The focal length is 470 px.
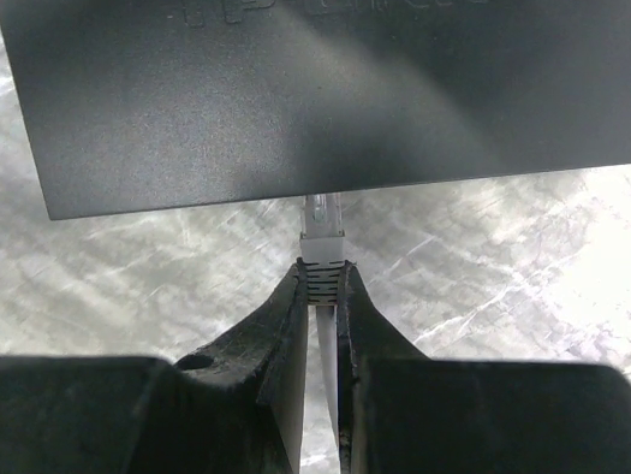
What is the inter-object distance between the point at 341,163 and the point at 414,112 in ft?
0.075

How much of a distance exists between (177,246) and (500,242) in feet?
0.352

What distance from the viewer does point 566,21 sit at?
0.367ft

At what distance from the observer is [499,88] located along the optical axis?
0.384 feet

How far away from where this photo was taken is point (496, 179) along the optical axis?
0.490 feet

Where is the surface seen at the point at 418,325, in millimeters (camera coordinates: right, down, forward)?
(36, 31, 165)

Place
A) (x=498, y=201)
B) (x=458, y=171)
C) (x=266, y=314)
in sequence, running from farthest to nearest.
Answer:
(x=498, y=201) → (x=458, y=171) → (x=266, y=314)

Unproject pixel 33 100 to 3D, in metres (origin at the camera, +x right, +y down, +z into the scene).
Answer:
(-0.072, -0.035, 0.123)

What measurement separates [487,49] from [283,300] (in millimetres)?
80

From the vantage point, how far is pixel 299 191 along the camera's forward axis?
0.421 ft

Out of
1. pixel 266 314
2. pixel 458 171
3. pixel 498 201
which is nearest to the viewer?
pixel 266 314

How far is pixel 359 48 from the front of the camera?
0.379ft

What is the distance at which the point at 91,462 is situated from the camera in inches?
1.23

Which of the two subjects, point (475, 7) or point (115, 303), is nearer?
point (475, 7)

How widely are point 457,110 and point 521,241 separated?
2.35 inches

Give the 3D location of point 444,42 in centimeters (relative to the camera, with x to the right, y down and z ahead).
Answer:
(3.2, -4.8, 11.4)

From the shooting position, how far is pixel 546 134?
0.120 meters

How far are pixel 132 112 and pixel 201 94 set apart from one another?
0.019 m

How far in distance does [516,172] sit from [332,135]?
5.1 centimetres

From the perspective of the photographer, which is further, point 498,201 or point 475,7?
point 498,201

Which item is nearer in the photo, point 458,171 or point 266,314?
point 266,314

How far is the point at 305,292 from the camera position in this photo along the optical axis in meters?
0.122

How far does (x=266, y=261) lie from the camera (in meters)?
0.159
